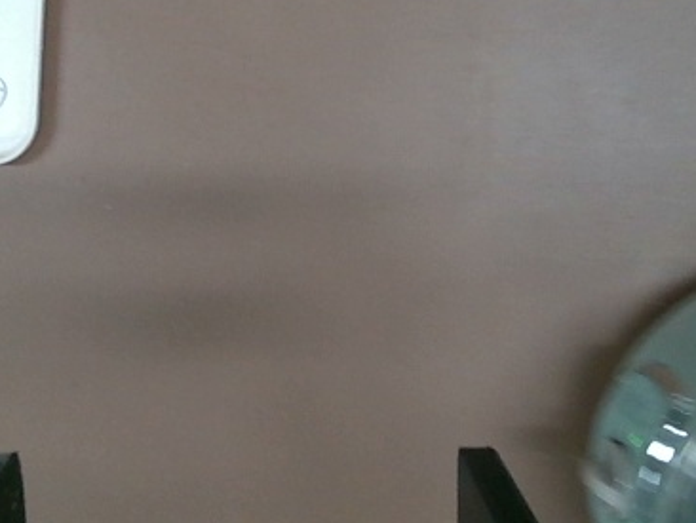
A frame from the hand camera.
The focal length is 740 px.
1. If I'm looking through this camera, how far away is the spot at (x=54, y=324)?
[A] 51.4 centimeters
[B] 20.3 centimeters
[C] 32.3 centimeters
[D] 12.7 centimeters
A
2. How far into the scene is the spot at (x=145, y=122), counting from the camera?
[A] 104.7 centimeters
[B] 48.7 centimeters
B
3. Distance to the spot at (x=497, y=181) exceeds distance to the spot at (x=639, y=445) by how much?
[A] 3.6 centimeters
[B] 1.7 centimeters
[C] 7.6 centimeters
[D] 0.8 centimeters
C
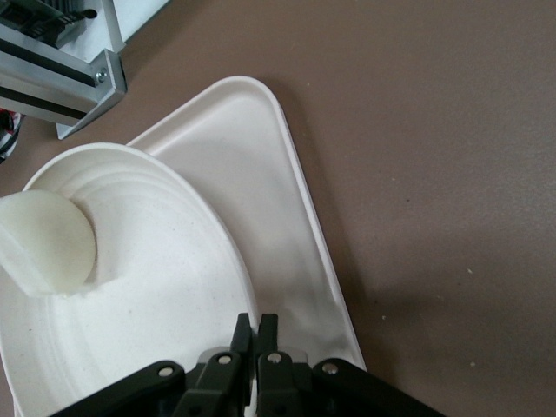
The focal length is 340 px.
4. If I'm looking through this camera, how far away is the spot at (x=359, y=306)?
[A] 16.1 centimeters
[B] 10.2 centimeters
A
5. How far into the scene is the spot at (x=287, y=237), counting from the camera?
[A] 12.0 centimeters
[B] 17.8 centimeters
B
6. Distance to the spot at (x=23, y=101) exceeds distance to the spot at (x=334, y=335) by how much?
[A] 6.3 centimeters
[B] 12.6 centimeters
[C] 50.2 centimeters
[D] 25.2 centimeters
A
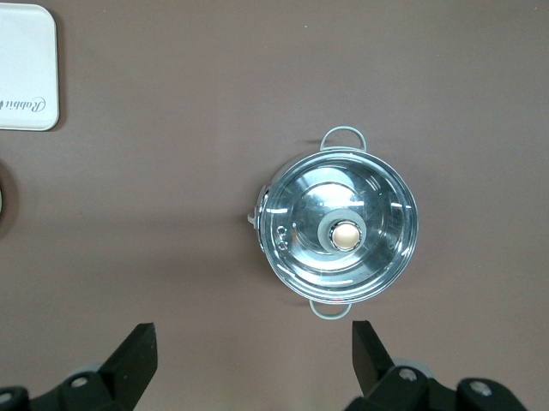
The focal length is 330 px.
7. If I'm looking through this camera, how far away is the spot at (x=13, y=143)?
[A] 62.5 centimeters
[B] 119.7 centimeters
A
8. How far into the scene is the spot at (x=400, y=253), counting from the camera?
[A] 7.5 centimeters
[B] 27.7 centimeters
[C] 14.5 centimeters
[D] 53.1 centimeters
D
